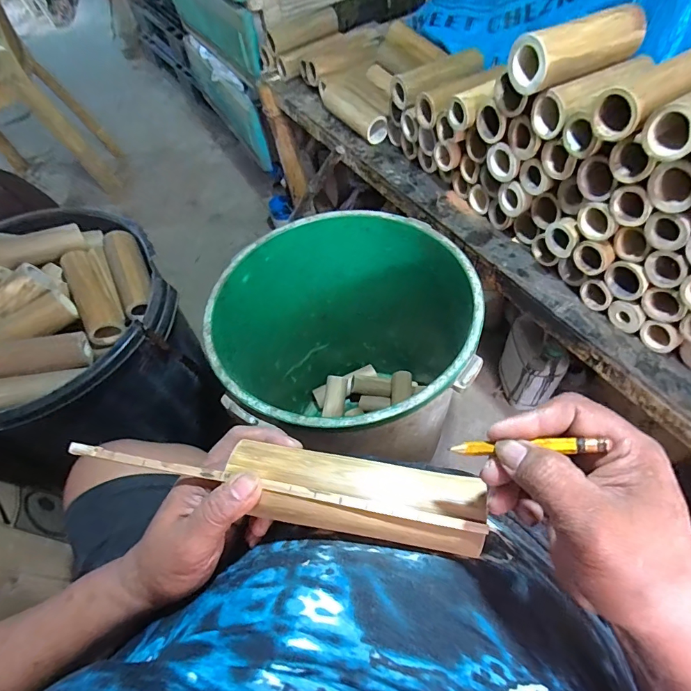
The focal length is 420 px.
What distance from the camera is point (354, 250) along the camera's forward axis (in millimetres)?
921

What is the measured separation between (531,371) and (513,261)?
1.178 ft

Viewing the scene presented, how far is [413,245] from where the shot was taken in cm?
82.4

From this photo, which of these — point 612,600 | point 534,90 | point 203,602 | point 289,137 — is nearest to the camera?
point 612,600

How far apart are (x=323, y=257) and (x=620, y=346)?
1.919 feet

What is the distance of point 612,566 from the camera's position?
0.542ft

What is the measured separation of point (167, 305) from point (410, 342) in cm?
55.2

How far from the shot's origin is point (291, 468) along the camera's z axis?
28.3 centimetres

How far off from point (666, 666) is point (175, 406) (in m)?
0.879

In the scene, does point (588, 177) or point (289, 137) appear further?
point (289, 137)

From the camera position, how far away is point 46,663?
26.7 cm

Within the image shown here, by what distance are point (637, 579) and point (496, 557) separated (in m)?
0.132

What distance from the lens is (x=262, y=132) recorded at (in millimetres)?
1385

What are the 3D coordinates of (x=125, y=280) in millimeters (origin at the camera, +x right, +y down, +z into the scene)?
(-396, -114, 809)

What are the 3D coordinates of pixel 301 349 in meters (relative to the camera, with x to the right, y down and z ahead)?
(-0.104, 0.016, 1.055)

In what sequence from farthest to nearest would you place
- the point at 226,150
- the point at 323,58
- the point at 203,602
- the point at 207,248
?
the point at 226,150 > the point at 207,248 > the point at 323,58 > the point at 203,602

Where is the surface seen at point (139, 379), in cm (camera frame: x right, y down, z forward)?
(-37.0, 6.7, 78.7)

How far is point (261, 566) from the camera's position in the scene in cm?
28.2

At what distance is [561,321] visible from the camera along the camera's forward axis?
2.097ft

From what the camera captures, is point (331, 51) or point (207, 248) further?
point (207, 248)

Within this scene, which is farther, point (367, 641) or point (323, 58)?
point (323, 58)

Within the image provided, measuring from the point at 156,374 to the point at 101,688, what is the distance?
65.9 cm

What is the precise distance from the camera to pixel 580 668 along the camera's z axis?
235 mm
